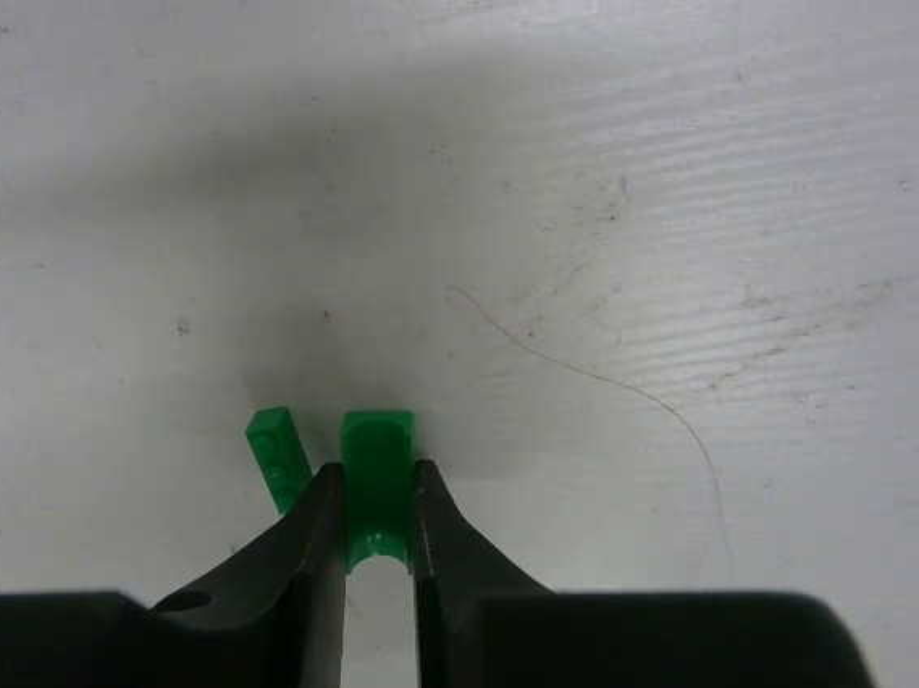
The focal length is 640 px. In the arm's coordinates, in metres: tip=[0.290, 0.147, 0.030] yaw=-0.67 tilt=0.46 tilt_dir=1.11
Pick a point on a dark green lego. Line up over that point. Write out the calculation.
Dark green lego: pixel (378, 469)
Spot straight below the gripper: (383, 474)
Gap right in the picture ~ 0.001 m
Gap up in the picture ~ 0.007 m
Picture right, in the arm's axes = (cos(yaw), sin(yaw)) = (cos(-0.67), sin(-0.67)) = (0.784, -0.621)
Picture up, in the arm's axes = (-sin(yaw), cos(yaw)) = (0.621, 0.784)
Move = gap right * picture right + gap up * picture up = 0.001 * (0.784, -0.621) + 0.007 * (0.621, 0.784) = (0.005, 0.005) m
New position = tip + move = (0.290, 0.147) + (0.005, 0.005) = (0.295, 0.152) m
Distance to move = sqrt(0.005**2 + 0.005**2) = 0.007 m
Lined up to begin with (within 0.02 m)? 0.007 < 0.02, so yes
